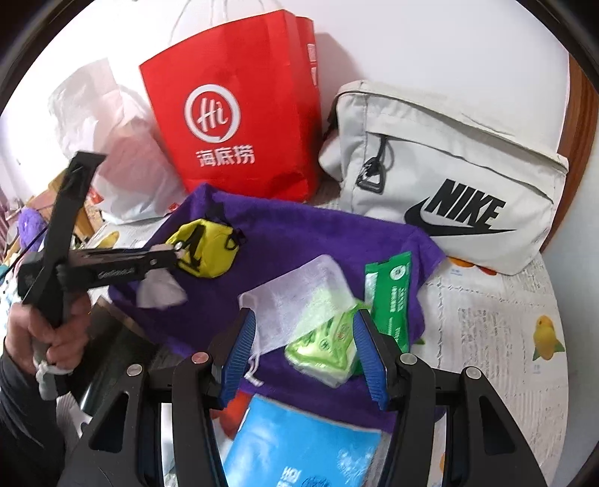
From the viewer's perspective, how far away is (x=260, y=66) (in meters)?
0.19

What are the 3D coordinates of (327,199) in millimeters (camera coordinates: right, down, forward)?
(35, -86, 349)

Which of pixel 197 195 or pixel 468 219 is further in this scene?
pixel 197 195

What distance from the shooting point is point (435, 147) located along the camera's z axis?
188 mm

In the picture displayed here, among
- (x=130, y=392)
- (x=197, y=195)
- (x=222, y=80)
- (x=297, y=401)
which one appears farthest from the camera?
(x=197, y=195)

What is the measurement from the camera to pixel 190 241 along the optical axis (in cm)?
27.6

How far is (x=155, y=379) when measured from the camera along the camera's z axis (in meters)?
0.07

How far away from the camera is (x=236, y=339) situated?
0.09 m

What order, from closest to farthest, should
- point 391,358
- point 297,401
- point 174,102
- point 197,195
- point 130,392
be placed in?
point 130,392
point 391,358
point 297,401
point 174,102
point 197,195

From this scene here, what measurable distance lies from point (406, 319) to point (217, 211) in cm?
25.1

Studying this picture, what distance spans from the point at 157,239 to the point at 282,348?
0.759 ft

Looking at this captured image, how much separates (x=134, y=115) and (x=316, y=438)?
0.52 meters

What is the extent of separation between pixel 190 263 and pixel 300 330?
0.518ft

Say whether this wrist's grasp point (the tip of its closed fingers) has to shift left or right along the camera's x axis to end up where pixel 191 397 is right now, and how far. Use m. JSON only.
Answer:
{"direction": "left", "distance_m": 0.036}

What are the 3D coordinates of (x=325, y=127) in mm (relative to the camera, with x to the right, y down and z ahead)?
(32, -194, 314)

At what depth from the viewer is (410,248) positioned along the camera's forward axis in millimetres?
227

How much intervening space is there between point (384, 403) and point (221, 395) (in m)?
0.06

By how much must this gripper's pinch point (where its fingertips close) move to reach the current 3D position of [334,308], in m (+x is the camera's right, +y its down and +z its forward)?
(0.024, 0.008, 0.057)

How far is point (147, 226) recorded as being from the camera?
0.36 m

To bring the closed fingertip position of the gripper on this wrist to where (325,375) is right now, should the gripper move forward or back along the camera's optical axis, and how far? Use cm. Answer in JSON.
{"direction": "forward", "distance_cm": 3.5}

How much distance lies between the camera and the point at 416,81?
0.24 m

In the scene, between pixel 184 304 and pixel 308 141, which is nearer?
pixel 184 304

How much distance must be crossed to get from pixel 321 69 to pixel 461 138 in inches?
9.00

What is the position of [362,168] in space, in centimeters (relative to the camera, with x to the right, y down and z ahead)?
(6.6, -9.7, 24.0)

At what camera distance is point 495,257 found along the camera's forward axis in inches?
8.43

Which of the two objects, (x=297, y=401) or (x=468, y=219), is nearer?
(x=297, y=401)

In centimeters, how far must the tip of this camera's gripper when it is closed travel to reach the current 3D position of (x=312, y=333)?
6.5
